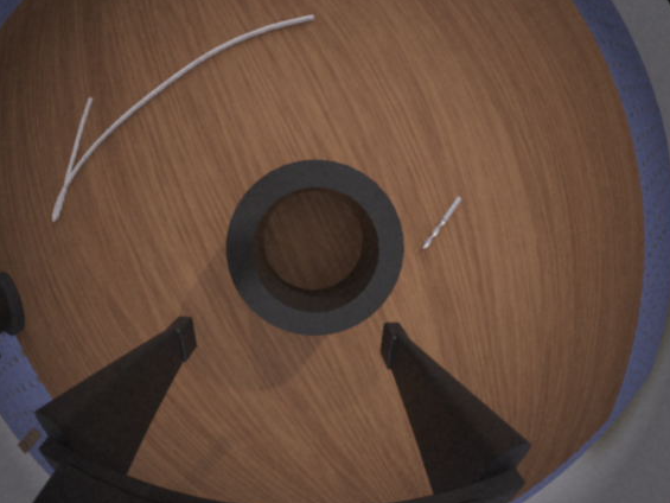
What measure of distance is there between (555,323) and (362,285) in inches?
11.22

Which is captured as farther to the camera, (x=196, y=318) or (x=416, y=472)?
(x=416, y=472)

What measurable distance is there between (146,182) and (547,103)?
1.356 ft

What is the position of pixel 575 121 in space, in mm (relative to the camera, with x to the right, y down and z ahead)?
(304, -164, 215)

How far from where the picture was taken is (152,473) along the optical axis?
233 mm

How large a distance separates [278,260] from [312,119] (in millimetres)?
112

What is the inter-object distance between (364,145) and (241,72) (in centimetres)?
11.7

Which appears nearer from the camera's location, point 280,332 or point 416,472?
point 280,332

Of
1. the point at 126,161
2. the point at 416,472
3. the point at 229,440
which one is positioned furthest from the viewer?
the point at 416,472

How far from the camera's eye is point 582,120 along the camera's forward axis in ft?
0.709

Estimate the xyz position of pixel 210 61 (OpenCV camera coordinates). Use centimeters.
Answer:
(-10.1, -16.1, 16.9)

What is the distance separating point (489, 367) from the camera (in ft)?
0.818

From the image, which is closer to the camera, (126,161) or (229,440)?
(126,161)

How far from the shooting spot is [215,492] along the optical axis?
0.810 ft

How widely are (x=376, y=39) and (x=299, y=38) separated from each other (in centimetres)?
6.6

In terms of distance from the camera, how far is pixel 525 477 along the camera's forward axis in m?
0.342

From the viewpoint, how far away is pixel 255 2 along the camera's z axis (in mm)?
162

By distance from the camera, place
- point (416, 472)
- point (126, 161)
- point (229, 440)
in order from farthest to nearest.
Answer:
point (416, 472)
point (229, 440)
point (126, 161)

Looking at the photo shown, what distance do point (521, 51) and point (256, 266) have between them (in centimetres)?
35.3

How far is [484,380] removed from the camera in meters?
0.252

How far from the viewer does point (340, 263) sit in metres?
0.210

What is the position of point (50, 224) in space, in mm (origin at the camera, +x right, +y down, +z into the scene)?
(-298, -32, 168)

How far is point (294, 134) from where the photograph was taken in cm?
19.0
